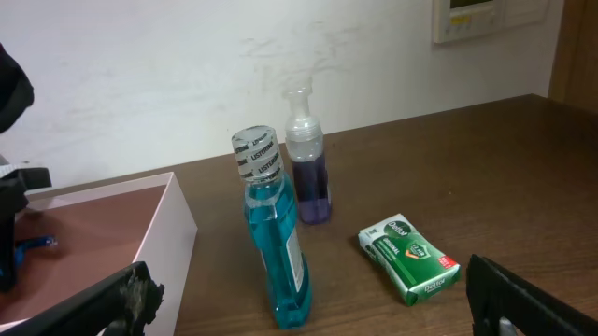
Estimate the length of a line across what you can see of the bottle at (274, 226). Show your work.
Physical size ≈ 3.5 cm
Endpoints: (250, 231), (295, 222)
Size in pixels = √((295 − 250)² + (231 − 222)²) = 46 px
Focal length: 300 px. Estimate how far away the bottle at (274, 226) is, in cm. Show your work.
Depth = focal length × physical size / size in pixels = 300 × 3.5 / 46 = 22.8 cm
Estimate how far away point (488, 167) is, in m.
0.43
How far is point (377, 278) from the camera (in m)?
0.30
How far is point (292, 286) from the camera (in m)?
0.25
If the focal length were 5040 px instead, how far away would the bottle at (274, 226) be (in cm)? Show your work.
Depth = focal length × physical size / size in pixels = 5040 × 3.5 / 46 = 383.5 cm
